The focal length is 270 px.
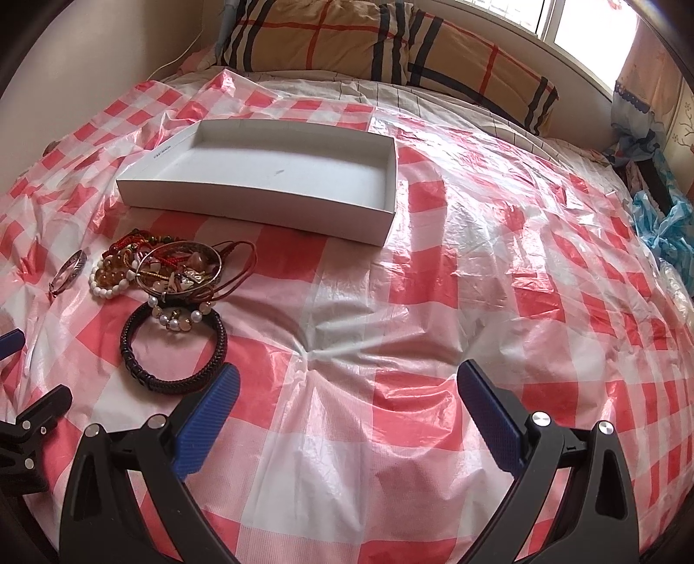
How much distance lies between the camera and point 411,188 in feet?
0.903

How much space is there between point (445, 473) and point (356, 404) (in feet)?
0.214

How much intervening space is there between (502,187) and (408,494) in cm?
42.4

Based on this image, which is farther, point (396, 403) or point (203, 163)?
point (203, 163)

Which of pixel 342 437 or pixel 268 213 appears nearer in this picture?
pixel 342 437

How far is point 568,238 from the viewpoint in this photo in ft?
0.943

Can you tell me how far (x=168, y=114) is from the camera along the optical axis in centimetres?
34.6

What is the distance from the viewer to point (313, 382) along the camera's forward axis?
0.150 m

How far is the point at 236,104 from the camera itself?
0.436 metres

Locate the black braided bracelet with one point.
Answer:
(174, 347)

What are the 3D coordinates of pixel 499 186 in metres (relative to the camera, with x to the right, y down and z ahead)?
(0.237, -0.166, 0.349)

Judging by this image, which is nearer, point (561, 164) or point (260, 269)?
point (260, 269)

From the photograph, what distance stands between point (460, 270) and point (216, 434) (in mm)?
195

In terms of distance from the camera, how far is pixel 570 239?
0.944ft

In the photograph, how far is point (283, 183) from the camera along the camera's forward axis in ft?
0.850

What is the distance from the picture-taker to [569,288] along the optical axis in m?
0.207

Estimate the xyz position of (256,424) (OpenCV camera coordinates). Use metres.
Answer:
(-0.051, 0.073, 0.128)

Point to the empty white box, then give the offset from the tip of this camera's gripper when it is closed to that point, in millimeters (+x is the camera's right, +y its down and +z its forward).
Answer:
(243, 204), offset (-88, -108, 71)

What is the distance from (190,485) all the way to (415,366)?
0.493ft
